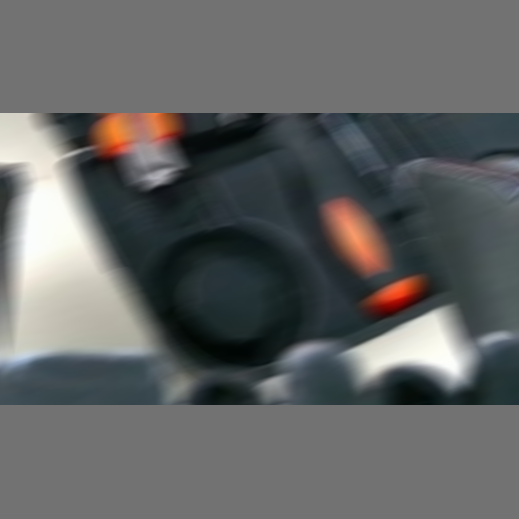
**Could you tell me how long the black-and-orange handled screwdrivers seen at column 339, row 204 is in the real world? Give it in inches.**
Best guess, 3.5 inches.

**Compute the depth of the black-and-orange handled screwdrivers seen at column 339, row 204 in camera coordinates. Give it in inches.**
Around 9.4 inches.

